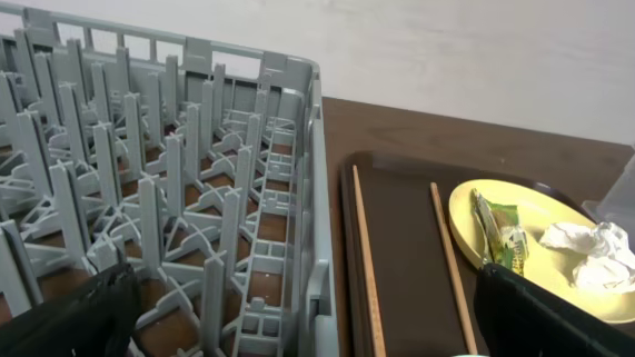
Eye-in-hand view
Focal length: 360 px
**Question:** Which side of the fingers is the yellow plate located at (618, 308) on, and how far over in millimetres? Leave out the unit. Use signs: + is right.
**Answer:** 277

**Question:** The yellow plate — depth in millimetres? Leave out the unit.
**Answer:** 314

**Question:** Hand frame: the yellow plate's up/down offset from the tool axis in millimetres? Leave out the unit. Positive means up.
**Answer:** -186

